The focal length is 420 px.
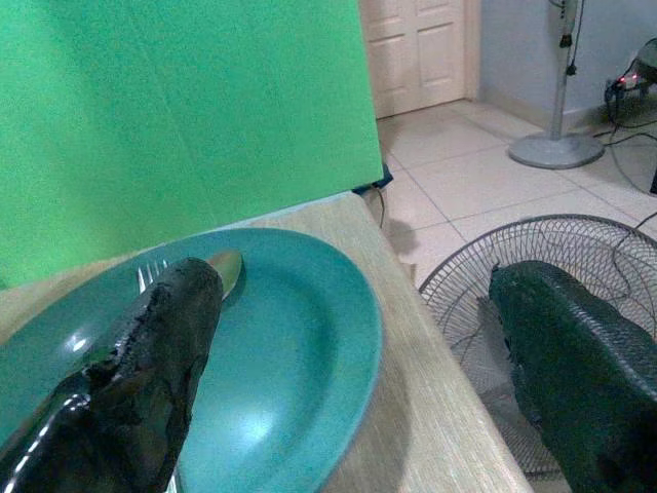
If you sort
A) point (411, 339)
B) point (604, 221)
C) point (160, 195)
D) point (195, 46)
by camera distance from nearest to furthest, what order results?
point (411, 339) → point (195, 46) → point (160, 195) → point (604, 221)

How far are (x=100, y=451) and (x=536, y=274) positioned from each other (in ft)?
0.275

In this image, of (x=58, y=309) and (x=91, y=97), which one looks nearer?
(x=58, y=309)

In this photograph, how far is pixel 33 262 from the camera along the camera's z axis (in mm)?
382

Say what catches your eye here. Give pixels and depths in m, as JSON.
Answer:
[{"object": "table", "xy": [431, 412], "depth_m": 0.196}]

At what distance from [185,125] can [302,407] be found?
250 millimetres

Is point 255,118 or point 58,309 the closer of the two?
point 58,309

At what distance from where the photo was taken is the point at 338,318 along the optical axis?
0.756 feet

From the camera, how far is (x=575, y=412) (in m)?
0.071

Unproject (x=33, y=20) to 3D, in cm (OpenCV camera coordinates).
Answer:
(-20.4, -15.3, 29.3)

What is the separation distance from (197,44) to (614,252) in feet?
2.058

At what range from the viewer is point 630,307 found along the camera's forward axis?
2.140ft

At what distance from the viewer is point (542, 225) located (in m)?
0.611

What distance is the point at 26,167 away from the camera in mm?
341

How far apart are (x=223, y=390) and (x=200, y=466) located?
0.041 m

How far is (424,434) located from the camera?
188mm

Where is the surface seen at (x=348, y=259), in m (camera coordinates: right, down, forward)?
(0.012, 0.011, 0.251)

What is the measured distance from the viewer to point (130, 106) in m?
0.331
